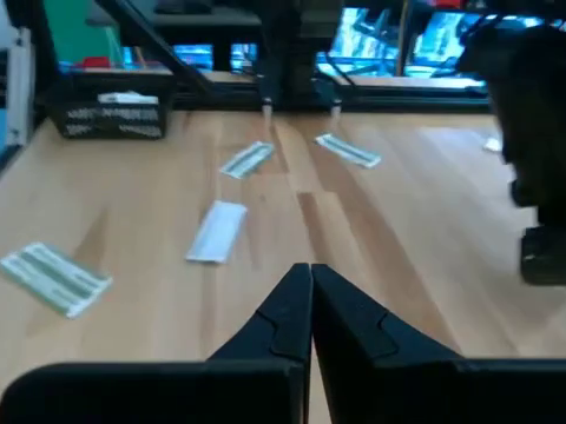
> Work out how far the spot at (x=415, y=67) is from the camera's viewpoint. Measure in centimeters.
Maybe 309 cm.
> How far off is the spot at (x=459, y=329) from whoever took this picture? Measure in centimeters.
Close to 29 cm.
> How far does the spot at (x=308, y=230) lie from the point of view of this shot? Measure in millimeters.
Around 375 mm.
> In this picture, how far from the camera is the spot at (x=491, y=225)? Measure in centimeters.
Roughly 40 cm from the viewpoint.
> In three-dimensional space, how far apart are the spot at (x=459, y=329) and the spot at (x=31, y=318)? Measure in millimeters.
Around 317 mm, point to point.
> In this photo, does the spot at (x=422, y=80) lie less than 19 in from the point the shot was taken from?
no
